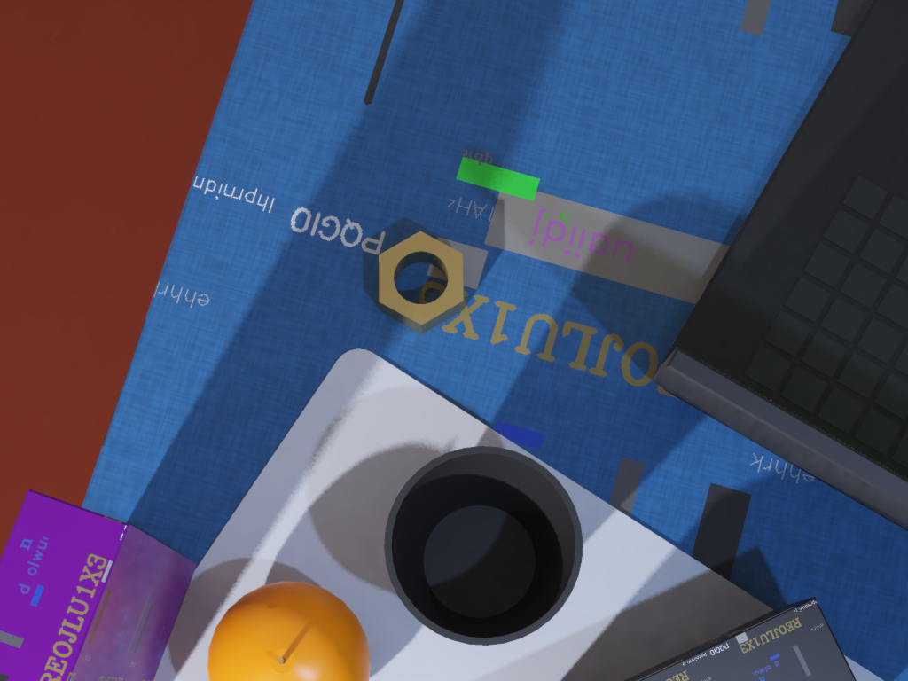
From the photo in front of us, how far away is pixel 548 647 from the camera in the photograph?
784 mm

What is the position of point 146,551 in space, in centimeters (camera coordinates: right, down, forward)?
(-11.7, 8.0, 66.5)

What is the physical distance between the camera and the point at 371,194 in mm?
828

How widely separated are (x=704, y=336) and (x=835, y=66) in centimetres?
14.8

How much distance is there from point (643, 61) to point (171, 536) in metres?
0.318

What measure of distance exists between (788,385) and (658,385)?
5.9 cm

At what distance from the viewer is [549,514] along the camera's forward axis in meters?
0.742

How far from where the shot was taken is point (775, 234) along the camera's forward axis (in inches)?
32.01

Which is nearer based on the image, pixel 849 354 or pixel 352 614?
pixel 352 614

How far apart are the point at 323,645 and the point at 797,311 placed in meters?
0.267

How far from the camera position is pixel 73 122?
5.430 feet

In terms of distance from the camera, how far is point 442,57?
843 millimetres

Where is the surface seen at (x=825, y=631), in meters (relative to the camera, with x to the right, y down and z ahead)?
(0.150, 0.118, 0.707)

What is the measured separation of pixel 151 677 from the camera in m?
0.771

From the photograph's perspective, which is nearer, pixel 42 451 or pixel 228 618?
pixel 228 618

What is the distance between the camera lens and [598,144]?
0.834m

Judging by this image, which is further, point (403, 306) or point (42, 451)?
point (42, 451)

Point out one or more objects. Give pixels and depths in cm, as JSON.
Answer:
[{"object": "nut", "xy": [410, 255], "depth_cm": 80.6}]
